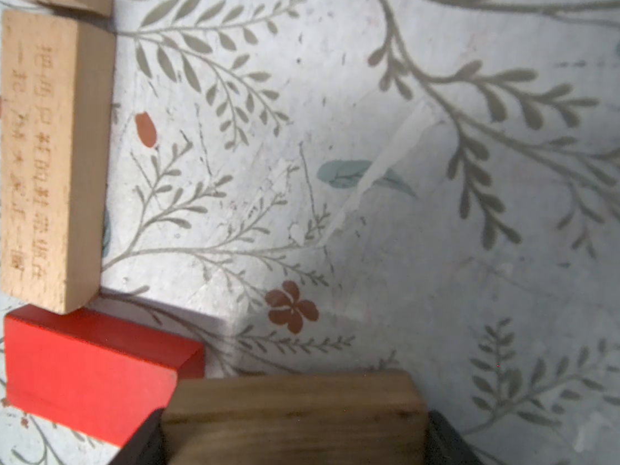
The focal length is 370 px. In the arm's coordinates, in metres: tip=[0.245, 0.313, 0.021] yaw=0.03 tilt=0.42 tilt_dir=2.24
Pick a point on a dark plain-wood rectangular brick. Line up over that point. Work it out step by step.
Dark plain-wood rectangular brick: at (295, 453)
Spot straight below the gripper: (303, 431)
Offset right in the image ≈ 0.002 m
Offset up in the image ≈ 0.007 m (as if seen from straight overhead; perspective puts the point's pixel below the landing spot)
Image right, in the arm's axes = (cos(yaw), sin(yaw)) = (cos(0.03), sin(0.03)) = (1.000, 0.030)
Image up, in the arm's axes = (-sin(yaw), cos(yaw)) = (-0.030, 1.000)
Move = offset right × image right + offset up × image up = 0.002 × (1.000, 0.030) + 0.007 × (-0.030, 1.000) = (0.002, 0.007) m
New position = tip + move = (0.245, 0.313) + (0.002, 0.007) = (0.247, 0.320) m
Length of the move = √(0.002² + 0.007²) = 0.007 m
Lined up to begin with (within 0.02 m)? 0.007 < 0.02, so yes
